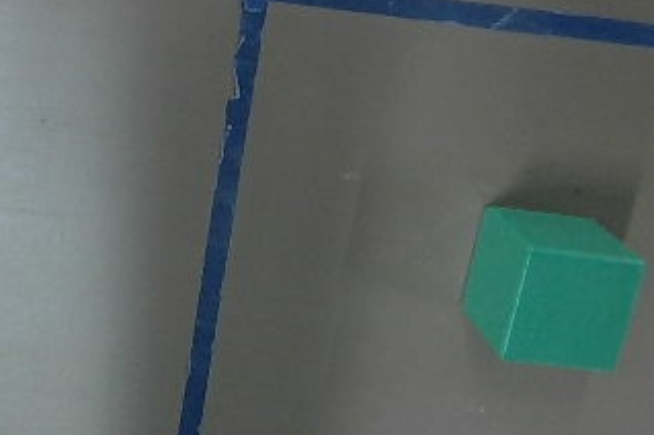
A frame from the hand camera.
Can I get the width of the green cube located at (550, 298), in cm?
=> I'd estimate 6.7 centimetres.
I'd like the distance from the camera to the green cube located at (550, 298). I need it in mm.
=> 372 millimetres, roughly.
